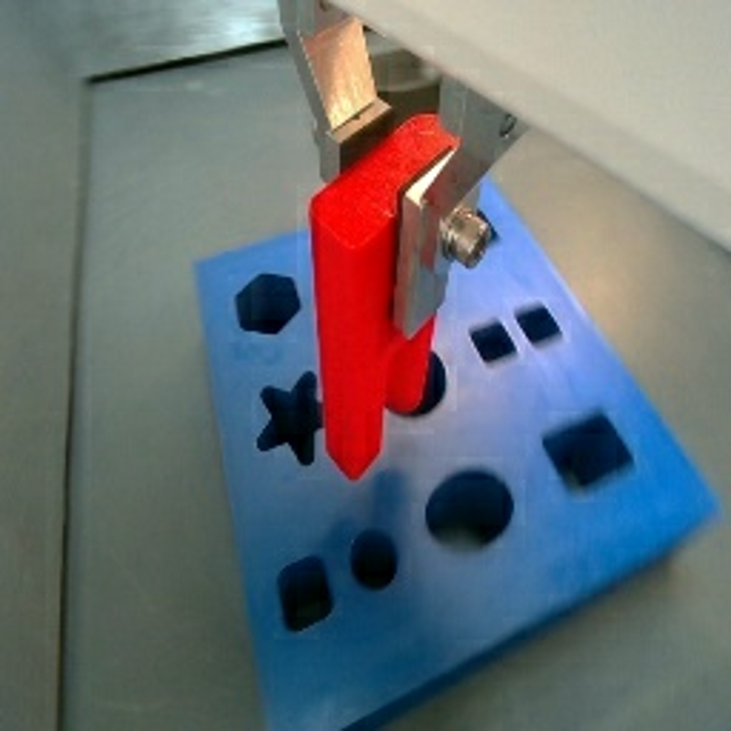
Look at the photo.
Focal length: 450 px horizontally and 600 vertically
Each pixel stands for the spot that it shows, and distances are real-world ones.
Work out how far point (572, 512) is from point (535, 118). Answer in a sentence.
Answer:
Between point (572, 512) and point (535, 118), the distance is 185 mm.
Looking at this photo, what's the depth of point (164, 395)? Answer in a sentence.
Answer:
From the look of it, point (164, 395) is 310 mm from the camera.
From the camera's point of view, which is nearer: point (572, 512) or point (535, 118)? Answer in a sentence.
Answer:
Of the two, point (572, 512) and point (535, 118), the one nearest the camera is point (535, 118).
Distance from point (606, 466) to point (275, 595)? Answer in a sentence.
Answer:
The Euclidean distance from point (275, 595) to point (606, 466) measures 187 mm.
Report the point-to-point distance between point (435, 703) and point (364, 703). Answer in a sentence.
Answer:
distance from point (435, 703) to point (364, 703) is roughly 61 mm
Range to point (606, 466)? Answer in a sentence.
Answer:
The depth of point (606, 466) is 250 mm.
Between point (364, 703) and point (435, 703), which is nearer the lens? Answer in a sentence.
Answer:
Comparing point (435, 703) with point (364, 703), the nearer to the camera is point (364, 703).
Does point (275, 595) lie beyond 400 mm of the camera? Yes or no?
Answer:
no
